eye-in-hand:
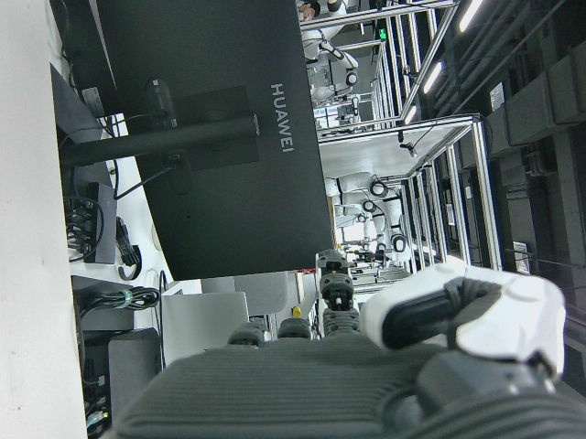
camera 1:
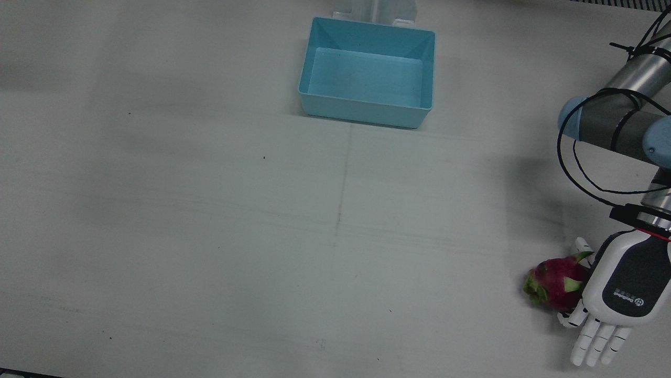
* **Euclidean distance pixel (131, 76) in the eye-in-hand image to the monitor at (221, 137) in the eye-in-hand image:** 21.2 cm.
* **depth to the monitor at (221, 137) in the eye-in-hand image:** 65.6 cm.
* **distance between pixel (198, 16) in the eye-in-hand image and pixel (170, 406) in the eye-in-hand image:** 69.4 cm.
